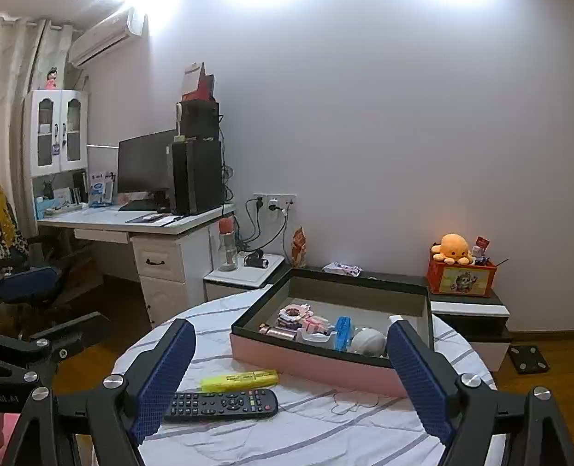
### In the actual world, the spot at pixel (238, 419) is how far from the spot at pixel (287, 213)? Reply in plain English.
131cm

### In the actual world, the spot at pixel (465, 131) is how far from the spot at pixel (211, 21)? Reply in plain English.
160cm

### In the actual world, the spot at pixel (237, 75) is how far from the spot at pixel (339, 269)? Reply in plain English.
122cm

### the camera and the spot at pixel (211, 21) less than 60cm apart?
no

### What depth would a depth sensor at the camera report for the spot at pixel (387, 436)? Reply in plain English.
About 24cm from the camera.

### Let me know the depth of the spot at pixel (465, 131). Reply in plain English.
It's roughly 116cm from the lens.

